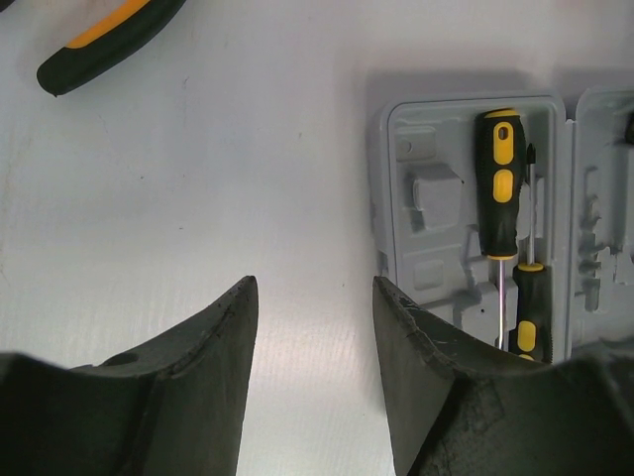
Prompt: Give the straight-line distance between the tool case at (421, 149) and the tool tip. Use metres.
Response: approx 0.110 m

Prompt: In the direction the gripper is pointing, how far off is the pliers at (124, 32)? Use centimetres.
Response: Close to 8.1 cm.

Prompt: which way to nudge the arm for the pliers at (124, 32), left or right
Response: Left!

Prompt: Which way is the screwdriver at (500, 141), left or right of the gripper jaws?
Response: Right for the screwdriver at (500, 141).

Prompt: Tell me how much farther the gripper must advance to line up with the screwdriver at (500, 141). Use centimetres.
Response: Approx. 9.3 cm.

